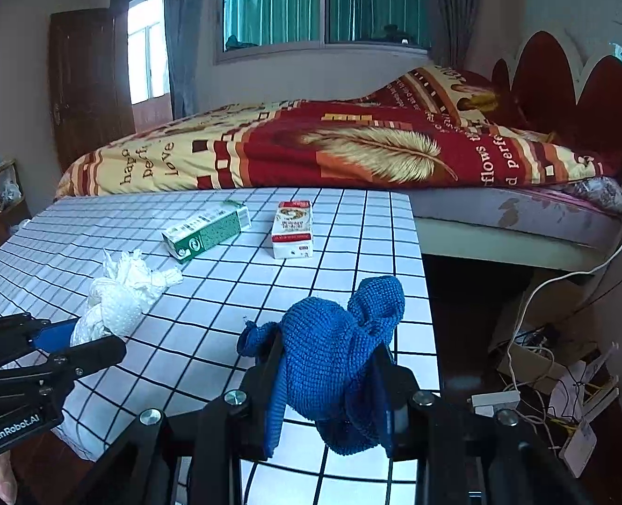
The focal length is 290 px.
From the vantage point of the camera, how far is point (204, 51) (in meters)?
1.77

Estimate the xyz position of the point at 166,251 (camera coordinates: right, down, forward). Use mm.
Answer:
(-229, -5, 415)

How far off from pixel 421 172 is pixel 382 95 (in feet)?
4.07

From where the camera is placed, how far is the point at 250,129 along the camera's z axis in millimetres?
697

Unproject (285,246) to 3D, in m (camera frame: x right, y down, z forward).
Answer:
(-0.031, -0.007, 0.361)

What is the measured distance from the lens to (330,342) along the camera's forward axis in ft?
0.33

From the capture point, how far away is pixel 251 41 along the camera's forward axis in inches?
68.75

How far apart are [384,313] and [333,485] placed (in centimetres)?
13.0

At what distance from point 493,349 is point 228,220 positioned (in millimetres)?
747

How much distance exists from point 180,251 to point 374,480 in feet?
1.15

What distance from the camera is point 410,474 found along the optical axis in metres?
0.14

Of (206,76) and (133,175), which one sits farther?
(206,76)

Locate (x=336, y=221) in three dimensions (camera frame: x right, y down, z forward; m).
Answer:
(0.039, -0.049, 0.451)

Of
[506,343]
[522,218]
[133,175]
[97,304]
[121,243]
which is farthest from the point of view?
[133,175]

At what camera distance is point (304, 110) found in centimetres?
100.5

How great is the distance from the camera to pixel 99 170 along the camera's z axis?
2.370ft

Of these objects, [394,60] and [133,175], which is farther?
[394,60]

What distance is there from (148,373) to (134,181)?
25.72 inches

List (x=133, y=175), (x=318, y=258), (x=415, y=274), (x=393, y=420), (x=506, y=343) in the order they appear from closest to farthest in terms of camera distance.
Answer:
(x=393, y=420)
(x=415, y=274)
(x=318, y=258)
(x=506, y=343)
(x=133, y=175)

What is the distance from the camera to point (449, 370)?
661mm

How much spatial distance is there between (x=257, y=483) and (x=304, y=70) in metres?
2.16

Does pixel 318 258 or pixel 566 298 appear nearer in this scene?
pixel 318 258

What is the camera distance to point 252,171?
60.9cm
